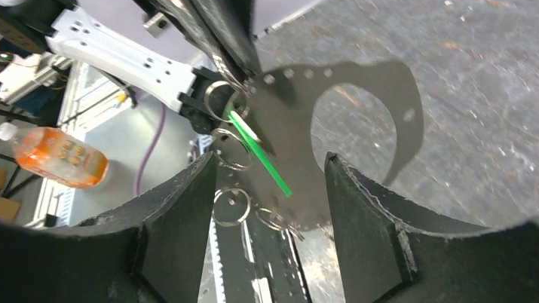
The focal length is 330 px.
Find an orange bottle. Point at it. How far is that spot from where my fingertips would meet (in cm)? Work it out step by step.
Where the fingertips would meet: at (270, 160), depth ~ 15.0 cm
Orange bottle: at (52, 154), depth ~ 60.8 cm
Ahead = object depth - fingertip depth = 60.8 - 15.0 = 45.8 cm
Right of the fingertips ~ -41.5 cm
Down from the fingertips ~ 4.1 cm
Distance = sqrt(ahead**2 + right**2 + down**2) = sqrt(45.8**2 + (-41.5)**2 + 4.1**2) = 61.9 cm
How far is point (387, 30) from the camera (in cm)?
57.4
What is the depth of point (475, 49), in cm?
47.9
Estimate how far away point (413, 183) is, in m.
0.419
